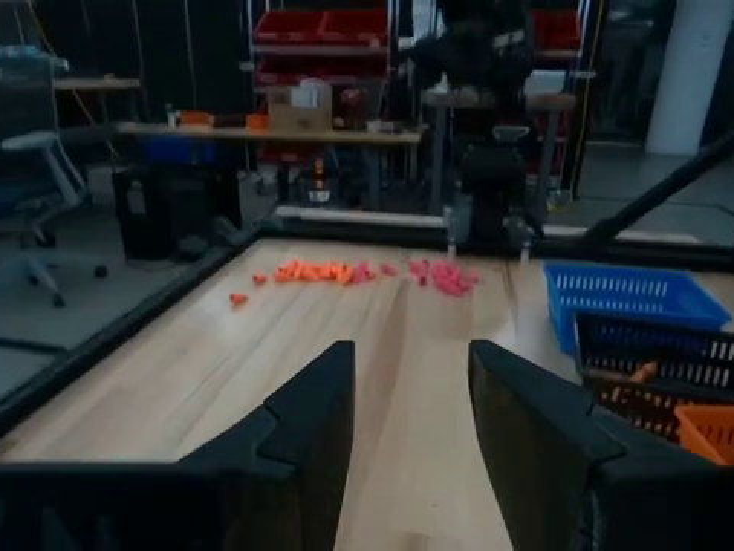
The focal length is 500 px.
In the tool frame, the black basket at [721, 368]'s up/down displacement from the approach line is 16.3 centimeters down.
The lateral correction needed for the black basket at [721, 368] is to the right.
